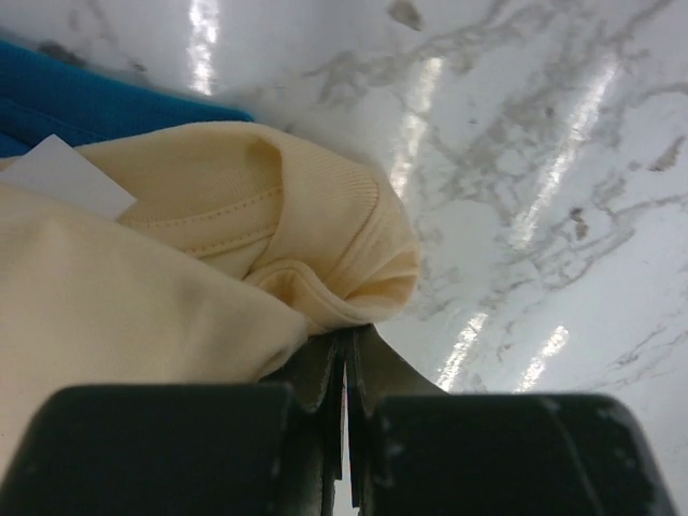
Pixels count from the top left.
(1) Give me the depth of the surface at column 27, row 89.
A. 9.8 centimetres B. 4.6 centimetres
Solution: A
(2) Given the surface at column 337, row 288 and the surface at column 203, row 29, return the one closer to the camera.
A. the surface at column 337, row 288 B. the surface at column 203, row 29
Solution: B
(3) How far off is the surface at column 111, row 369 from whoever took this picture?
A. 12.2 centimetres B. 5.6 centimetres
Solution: A
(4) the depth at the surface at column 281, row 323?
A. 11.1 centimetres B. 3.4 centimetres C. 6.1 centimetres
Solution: A
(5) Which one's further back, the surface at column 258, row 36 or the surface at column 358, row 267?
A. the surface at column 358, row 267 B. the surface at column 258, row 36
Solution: A
